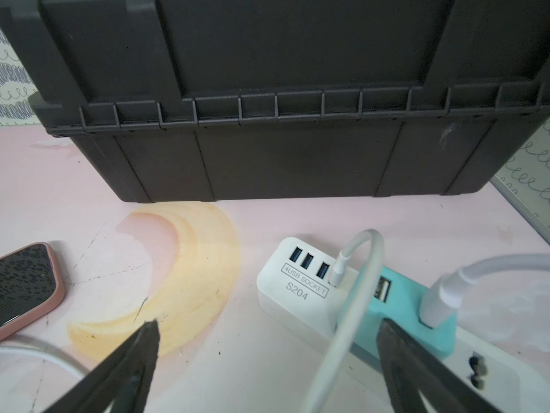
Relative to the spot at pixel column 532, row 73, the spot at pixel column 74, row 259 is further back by 5.2 centimeters.
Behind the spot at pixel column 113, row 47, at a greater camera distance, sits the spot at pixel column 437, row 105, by 2.5 centimeters.
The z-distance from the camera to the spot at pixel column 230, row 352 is 16.1 centimeters.
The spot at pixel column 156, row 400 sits 14.5 centimeters from the camera.
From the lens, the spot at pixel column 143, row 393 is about 8.3 centimeters away.
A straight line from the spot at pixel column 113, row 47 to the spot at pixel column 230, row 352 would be 20.4 centimeters long.
